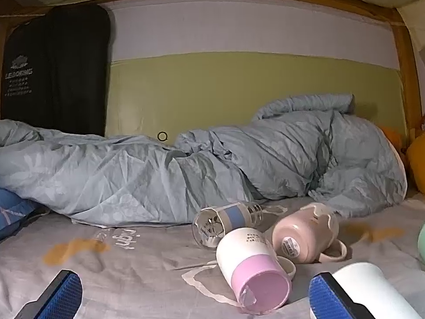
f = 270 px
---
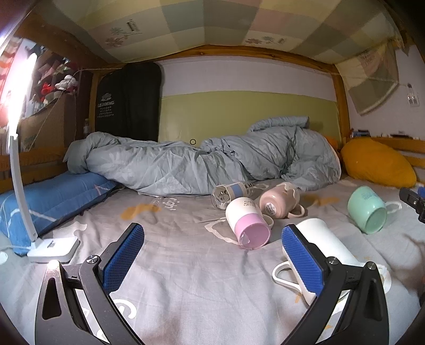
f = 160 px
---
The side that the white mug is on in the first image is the right.
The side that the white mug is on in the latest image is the right.
